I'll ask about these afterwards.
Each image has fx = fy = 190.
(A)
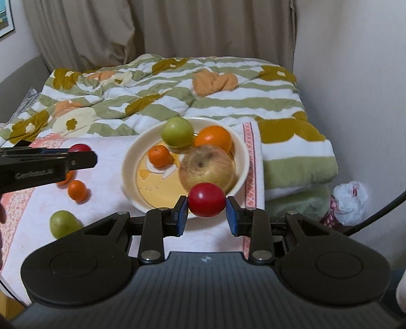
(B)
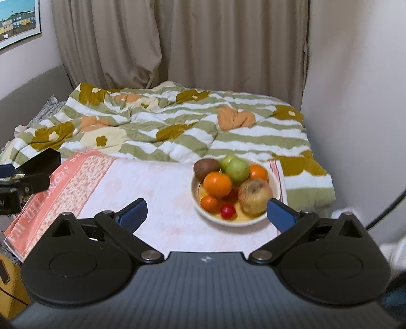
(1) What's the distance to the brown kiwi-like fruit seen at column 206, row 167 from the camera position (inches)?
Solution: about 16.0 inches
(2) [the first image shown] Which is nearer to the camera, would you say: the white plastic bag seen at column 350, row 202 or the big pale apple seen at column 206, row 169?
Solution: the big pale apple
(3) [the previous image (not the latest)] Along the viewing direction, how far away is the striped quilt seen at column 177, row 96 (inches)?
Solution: about 29.6 inches
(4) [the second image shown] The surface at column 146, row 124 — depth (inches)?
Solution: about 39.4 inches
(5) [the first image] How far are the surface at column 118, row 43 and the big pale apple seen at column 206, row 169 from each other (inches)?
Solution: about 53.6 inches
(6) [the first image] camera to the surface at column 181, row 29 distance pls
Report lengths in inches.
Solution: about 44.8 inches
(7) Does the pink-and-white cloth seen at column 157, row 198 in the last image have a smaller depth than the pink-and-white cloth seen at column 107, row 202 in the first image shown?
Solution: no
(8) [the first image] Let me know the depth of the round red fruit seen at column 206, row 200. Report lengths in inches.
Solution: about 5.3 inches
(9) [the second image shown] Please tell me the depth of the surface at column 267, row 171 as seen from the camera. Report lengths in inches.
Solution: about 16.4 inches
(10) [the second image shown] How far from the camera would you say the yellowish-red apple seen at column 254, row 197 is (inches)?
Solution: about 13.5 inches
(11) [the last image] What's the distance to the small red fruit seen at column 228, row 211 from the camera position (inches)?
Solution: about 14.1 inches
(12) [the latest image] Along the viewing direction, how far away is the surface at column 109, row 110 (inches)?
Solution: about 42.3 inches
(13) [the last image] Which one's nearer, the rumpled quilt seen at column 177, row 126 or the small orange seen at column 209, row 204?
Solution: the small orange
